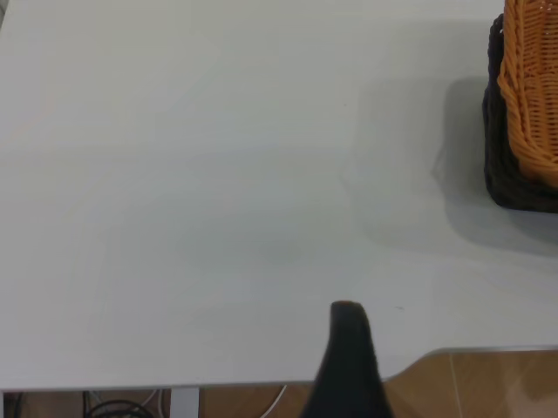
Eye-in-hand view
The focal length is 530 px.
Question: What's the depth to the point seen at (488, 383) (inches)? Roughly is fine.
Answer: Roughly 54 inches from the viewpoint.

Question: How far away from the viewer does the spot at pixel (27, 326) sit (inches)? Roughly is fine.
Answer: 19 inches, roughly.

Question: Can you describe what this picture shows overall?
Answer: A plain white surface, like a tabletop, fills most of the view, with an orange-brown woven basket and a black one partly visible at the right edge. A blurry dark shape, likely part of the gripper, sticks up from the bottom. Below the near edge of the surface there are some cables and a brown area.

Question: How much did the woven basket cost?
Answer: The photo can't tell me that.

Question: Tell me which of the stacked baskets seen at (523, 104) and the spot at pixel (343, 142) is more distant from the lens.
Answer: The spot at pixel (343, 142).

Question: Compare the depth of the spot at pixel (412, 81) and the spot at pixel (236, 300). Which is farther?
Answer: The spot at pixel (412, 81).

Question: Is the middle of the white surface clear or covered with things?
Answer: It's clear.

